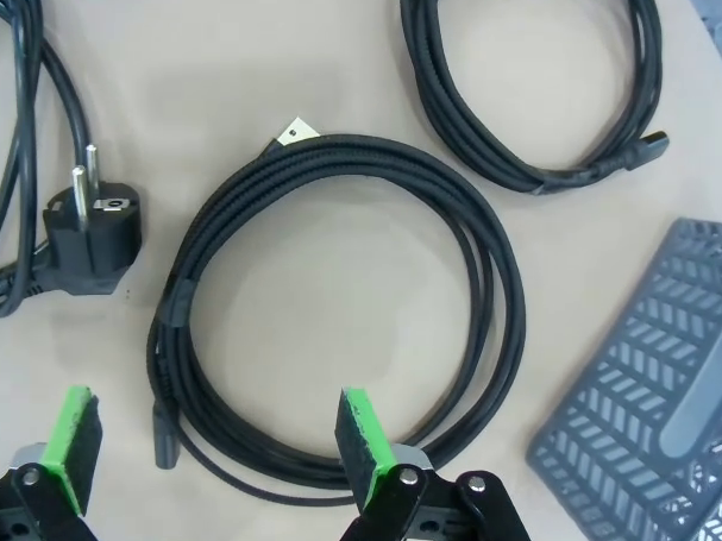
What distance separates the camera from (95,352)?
16.7cm

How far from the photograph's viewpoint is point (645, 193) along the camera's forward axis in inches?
8.41

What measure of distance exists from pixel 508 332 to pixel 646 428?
0.098m

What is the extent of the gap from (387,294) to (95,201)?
12.7cm

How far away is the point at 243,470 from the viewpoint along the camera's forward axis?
0.198m

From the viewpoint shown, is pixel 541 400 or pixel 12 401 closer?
pixel 12 401

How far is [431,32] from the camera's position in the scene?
0.509ft

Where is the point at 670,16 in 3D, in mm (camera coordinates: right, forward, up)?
(199, 190, 164)

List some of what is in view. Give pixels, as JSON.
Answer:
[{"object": "braided cable", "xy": [328, 148]}]

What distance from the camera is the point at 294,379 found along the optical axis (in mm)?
191

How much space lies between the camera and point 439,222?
0.188m

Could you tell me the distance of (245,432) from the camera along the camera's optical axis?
18.5 centimetres

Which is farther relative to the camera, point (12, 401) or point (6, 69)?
point (12, 401)

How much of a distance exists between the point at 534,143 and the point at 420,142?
0.194ft

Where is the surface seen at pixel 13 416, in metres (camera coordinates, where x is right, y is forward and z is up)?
(-0.180, 0.163, -0.075)

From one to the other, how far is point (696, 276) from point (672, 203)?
0.049m

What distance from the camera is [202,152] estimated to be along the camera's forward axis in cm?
15.9

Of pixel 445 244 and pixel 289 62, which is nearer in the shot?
pixel 289 62
